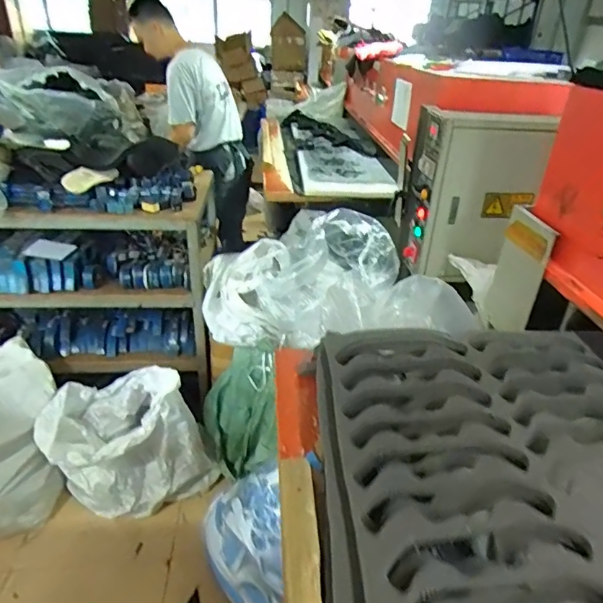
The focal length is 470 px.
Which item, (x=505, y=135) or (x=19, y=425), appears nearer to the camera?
(x=505, y=135)

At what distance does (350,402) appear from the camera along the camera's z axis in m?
0.701

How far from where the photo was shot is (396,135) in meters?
2.271

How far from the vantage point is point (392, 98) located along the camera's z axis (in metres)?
2.178

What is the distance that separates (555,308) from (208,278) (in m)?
1.225

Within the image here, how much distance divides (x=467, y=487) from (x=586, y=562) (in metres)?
0.144

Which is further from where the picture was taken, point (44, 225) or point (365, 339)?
point (44, 225)

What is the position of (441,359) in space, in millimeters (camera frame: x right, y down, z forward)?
(233, 97, 767)

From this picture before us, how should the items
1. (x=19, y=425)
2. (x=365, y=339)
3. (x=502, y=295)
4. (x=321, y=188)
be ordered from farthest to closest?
(x=321, y=188), (x=19, y=425), (x=502, y=295), (x=365, y=339)

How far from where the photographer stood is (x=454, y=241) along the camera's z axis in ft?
4.906

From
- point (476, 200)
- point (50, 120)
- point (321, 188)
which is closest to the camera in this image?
point (476, 200)

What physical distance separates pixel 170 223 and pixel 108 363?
0.596m

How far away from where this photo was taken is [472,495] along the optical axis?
56.4 centimetres

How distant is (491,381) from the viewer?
0.731 metres

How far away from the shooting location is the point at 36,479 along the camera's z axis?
158.4 centimetres

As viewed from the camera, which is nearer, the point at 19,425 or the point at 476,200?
the point at 476,200

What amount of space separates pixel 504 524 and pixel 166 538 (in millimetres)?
1440

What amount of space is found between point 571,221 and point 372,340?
45.5 centimetres

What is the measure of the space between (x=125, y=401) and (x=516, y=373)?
4.344 ft

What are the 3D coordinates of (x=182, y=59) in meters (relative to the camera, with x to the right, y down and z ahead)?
(-0.512, -1.054, 2.116)

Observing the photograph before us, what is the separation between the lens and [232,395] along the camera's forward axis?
1.677 meters

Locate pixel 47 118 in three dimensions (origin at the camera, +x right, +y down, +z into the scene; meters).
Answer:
(-1.129, -0.816, 2.201)

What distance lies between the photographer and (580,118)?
864 millimetres
